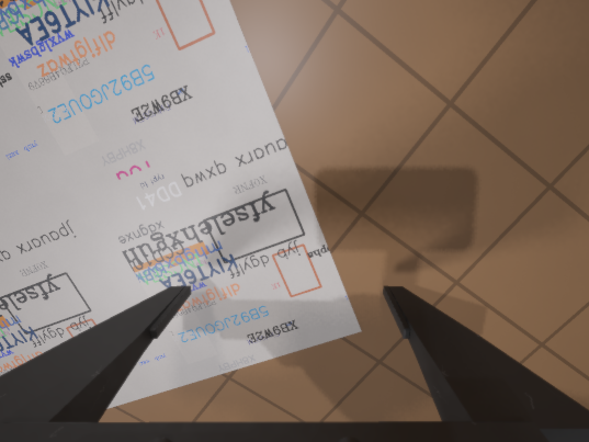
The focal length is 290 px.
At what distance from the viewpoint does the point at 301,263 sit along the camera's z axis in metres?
0.137

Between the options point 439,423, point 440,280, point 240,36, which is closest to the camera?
point 439,423

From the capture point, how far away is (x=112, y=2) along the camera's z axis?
0.112 meters

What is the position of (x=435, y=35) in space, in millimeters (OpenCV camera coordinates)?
(54, -70, 104)

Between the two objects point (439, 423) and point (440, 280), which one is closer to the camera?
point (439, 423)

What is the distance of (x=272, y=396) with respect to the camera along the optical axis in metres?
0.162

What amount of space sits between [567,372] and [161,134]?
0.226 metres

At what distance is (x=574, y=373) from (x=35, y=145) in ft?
0.909

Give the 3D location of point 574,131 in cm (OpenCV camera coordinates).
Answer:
(11.3, -3.6, 10.9)

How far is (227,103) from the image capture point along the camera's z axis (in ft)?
0.390

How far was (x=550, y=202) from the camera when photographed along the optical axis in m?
0.118

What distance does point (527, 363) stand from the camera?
142 mm

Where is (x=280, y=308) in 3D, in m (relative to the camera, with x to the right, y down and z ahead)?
(-0.007, 0.043, 0.145)

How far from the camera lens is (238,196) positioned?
0.130 metres

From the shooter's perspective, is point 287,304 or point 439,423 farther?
point 287,304

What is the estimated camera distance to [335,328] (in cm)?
14.5

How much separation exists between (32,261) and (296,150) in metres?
0.139

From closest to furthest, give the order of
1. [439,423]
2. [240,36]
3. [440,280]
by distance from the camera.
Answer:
[439,423], [240,36], [440,280]

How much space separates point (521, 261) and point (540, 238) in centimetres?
1.3

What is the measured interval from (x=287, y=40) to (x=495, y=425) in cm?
12.9

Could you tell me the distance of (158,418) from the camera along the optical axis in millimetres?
173

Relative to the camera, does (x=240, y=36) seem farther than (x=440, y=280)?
No

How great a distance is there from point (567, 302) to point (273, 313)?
14.0 centimetres
